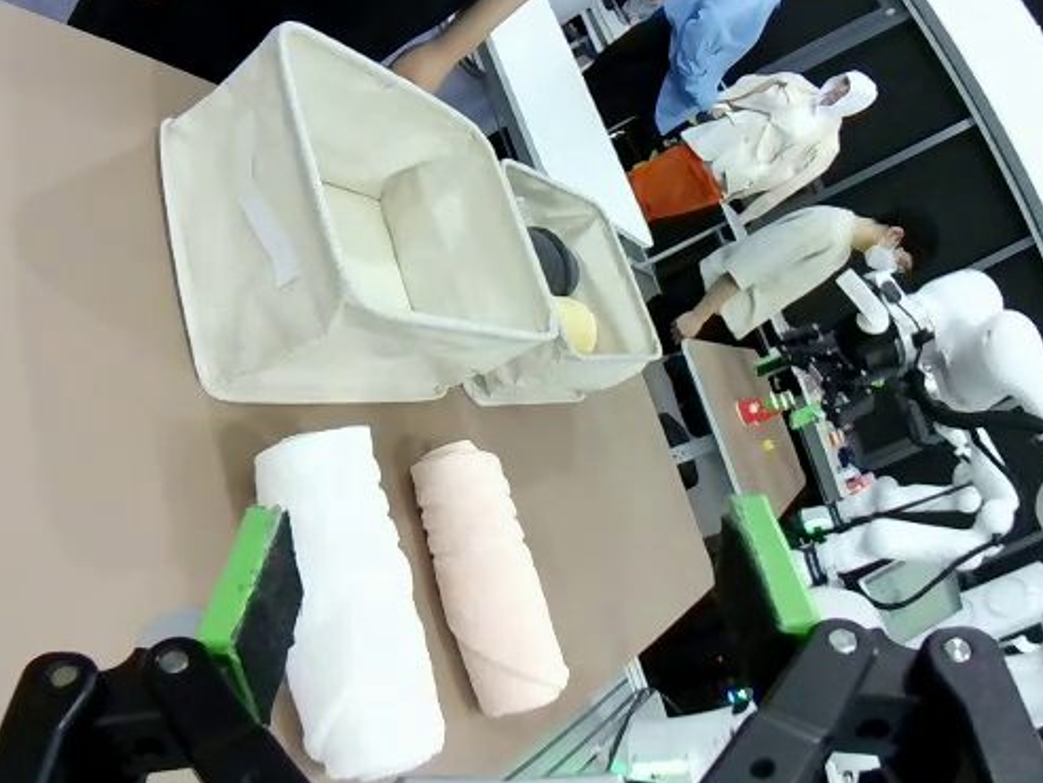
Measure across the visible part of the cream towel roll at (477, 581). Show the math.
Real span ≈ 7.4 cm
Edges: (440, 593), (533, 563)
Span in pixels = √((533 - 440)² + (593 - 563)²) = 98 px
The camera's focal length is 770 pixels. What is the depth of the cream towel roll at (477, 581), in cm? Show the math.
Distance = focal length × real span / span in pixels = 770 × 7.4 / 98 = 58.1 cm
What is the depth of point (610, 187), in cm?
163.7
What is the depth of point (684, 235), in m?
3.83
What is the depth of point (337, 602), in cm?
40.4
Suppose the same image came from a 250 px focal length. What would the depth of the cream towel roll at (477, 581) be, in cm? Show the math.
Distance = focal length × real span / span in pixels = 250 × 7.4 / 98 = 18.9 cm
